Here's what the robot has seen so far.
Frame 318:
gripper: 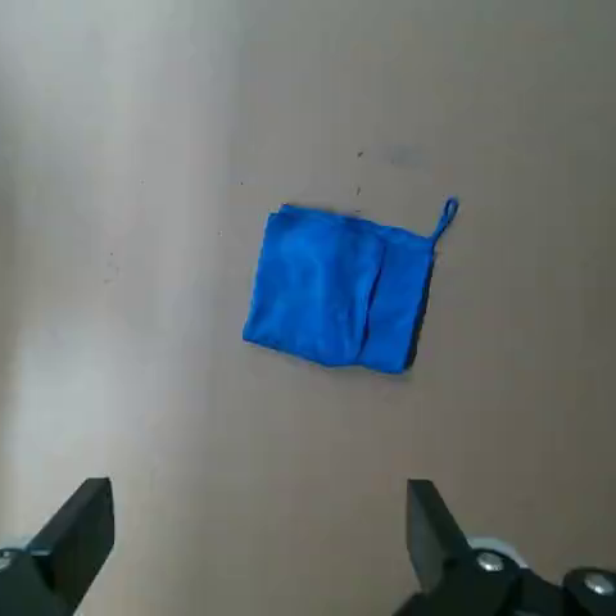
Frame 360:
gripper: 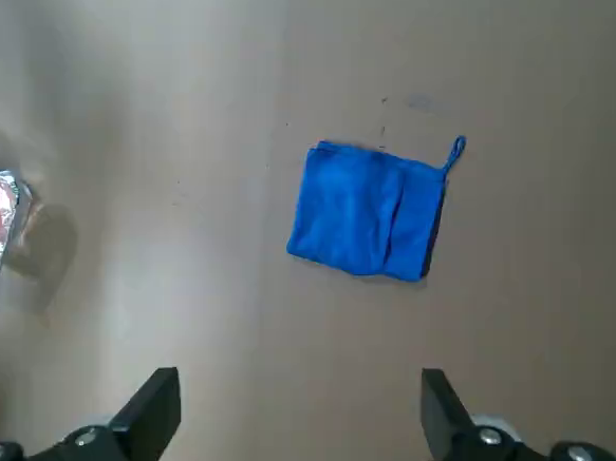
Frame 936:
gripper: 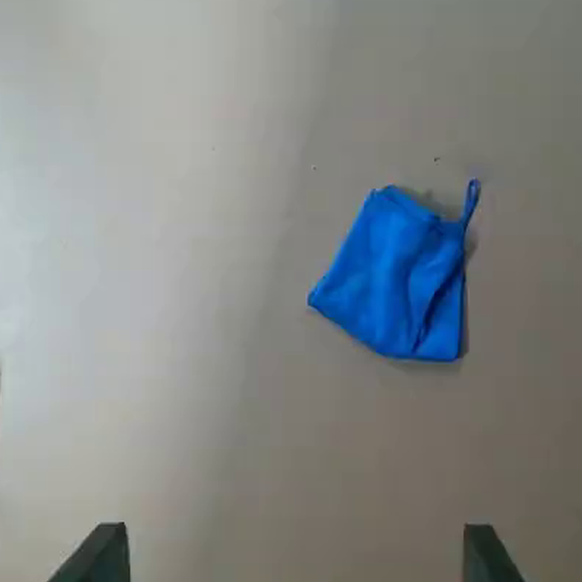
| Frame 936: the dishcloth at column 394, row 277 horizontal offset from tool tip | 7.0 cm right. |
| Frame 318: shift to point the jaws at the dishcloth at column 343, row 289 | 6.0 cm right and 3.5 cm up. |
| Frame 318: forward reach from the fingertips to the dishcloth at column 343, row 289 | 34.8 cm. |
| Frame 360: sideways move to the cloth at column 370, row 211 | 6.1 cm right. |
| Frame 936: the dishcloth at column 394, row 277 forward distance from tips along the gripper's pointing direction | 42.2 cm. |
